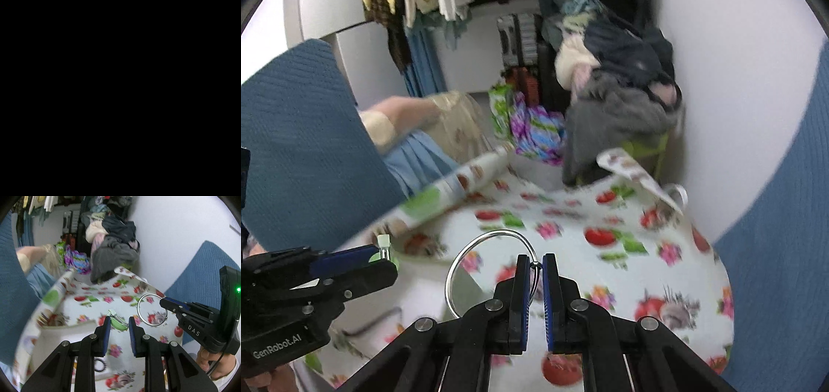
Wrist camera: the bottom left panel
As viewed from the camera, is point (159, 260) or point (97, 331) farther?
point (159, 260)

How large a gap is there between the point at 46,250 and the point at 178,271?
0.861m

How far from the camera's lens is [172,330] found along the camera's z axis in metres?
0.391

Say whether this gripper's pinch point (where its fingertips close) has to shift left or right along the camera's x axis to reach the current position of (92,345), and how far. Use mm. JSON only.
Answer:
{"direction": "left", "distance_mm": 23}

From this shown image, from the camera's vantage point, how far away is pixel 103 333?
0.087 m

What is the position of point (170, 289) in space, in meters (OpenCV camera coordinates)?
(0.307, -0.039, 0.500)

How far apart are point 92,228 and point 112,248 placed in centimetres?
61.3

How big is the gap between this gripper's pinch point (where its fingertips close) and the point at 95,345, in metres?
0.063

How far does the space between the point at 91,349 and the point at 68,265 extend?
1328 mm

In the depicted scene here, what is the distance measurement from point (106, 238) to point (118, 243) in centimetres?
15.1

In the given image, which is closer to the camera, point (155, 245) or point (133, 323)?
point (133, 323)

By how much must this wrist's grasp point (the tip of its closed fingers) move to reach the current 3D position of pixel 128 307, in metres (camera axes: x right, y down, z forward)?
(0.045, 0.022, 0.327)

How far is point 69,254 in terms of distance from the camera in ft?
3.577

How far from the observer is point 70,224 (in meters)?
0.938

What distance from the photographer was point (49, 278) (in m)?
0.438

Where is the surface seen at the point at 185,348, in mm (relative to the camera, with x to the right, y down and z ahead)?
(431, 344, 409)

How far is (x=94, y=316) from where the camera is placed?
379 mm

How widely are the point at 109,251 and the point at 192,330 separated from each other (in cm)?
74.2

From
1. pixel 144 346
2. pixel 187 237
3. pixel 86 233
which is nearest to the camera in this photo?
pixel 144 346

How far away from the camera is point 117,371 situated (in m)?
0.251

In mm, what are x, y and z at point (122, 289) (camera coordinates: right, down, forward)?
(23, -41, 659)

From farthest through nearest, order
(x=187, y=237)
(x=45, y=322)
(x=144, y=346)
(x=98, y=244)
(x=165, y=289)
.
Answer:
(x=98, y=244)
(x=165, y=289)
(x=187, y=237)
(x=45, y=322)
(x=144, y=346)

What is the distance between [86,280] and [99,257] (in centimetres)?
41.9

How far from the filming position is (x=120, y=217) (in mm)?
776

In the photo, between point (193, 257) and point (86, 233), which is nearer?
point (193, 257)

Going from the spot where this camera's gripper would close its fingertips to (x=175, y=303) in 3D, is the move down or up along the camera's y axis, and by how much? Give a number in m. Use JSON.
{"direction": "up", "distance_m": 0.021}

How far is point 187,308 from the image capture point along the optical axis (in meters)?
0.135
